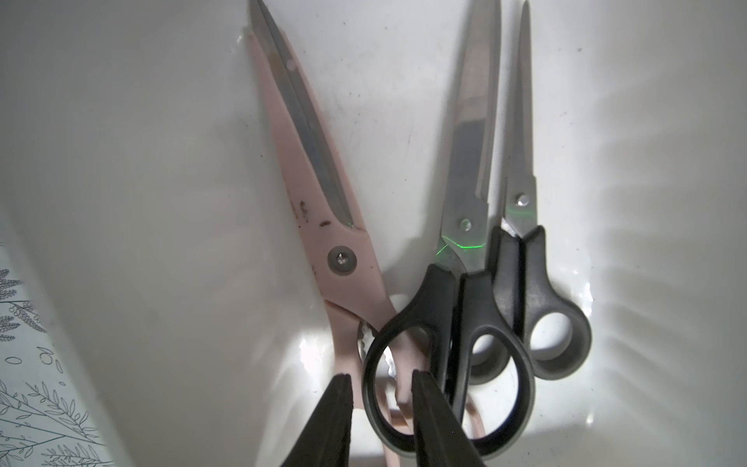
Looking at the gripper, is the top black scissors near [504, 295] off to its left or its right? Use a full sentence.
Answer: In the photo, the top black scissors near [504, 295] is found to the right of the gripper.
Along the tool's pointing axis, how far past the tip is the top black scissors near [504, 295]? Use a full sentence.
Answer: For the fingertips to be even with the top black scissors near [504, 295], the arm must advance 2.2 centimetres.
